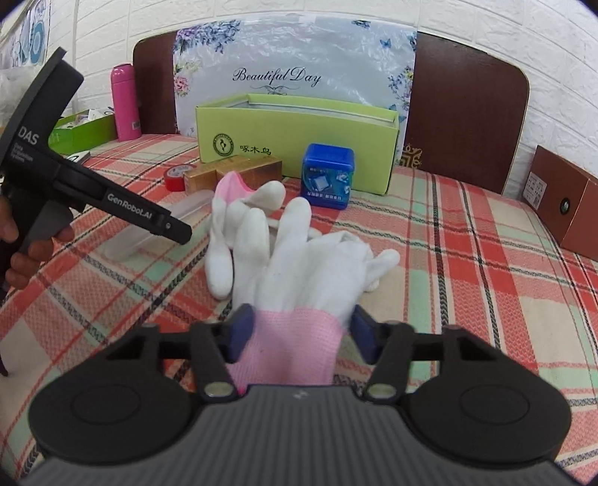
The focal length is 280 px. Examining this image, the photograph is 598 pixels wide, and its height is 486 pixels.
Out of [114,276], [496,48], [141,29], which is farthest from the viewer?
[141,29]

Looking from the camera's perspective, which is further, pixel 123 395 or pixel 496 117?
pixel 496 117

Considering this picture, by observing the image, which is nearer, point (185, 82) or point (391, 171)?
point (391, 171)

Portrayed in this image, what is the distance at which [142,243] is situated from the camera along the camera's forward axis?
23.2cm

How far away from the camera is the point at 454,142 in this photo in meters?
0.392

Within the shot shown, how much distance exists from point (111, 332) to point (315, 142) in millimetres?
287

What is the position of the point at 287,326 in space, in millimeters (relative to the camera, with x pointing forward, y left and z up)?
(126, 6, -39)

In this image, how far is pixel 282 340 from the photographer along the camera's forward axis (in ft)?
0.403

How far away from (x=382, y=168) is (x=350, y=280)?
217 millimetres

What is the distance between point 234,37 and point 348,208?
1.307 ft

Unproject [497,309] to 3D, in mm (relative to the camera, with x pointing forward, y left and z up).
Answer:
(191, -170, -57)

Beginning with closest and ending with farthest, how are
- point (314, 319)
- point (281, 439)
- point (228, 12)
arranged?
point (281, 439) → point (314, 319) → point (228, 12)

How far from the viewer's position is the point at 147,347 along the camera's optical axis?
7.1 centimetres

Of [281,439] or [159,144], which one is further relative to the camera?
[159,144]

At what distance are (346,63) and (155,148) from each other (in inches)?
14.73

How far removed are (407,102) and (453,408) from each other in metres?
0.455

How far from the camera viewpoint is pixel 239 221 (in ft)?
0.656

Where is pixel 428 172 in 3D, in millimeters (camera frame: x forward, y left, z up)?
(437, -224, 124)

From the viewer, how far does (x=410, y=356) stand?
71mm

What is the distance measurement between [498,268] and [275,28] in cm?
49.4

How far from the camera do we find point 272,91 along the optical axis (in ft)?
1.468

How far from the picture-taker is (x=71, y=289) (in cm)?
17.2

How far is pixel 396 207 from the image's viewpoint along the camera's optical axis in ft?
1.031
